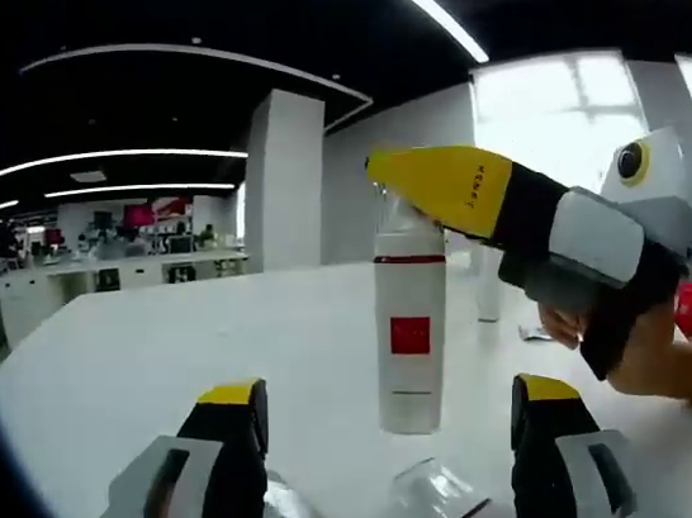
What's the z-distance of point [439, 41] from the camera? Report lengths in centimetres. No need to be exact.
174 centimetres.
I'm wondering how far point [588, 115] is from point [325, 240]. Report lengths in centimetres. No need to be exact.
370 centimetres.
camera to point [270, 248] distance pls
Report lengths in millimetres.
2628 millimetres.
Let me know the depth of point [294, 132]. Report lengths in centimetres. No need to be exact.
267 centimetres.
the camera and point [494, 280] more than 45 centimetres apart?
No.
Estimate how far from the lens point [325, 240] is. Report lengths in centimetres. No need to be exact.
407 centimetres.
